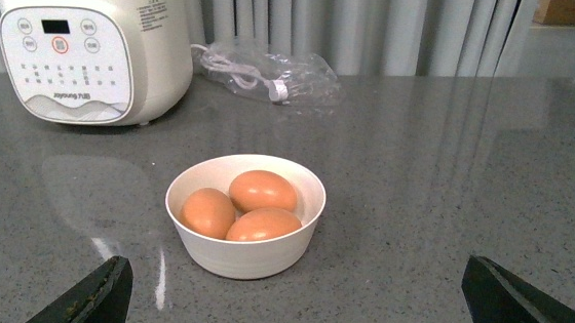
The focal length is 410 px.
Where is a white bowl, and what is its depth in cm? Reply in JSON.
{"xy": [227, 258], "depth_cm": 27.4}
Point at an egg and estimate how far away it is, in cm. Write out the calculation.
Location: (266, 223)
Edges: (229, 229), (296, 218)
Apparent span = √((296 − 229)² + (229 − 218)²) = 68 px
Actual span ≈ 4.8 cm
Distance = focal length × actual span / apparent span = 410 × 4.8 / 68 = 28.9 cm
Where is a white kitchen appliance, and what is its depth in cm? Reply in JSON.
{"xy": [92, 30], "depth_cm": 43.2}
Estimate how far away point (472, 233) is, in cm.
33.6
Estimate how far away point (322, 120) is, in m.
0.550
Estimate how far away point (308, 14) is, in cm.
67.0
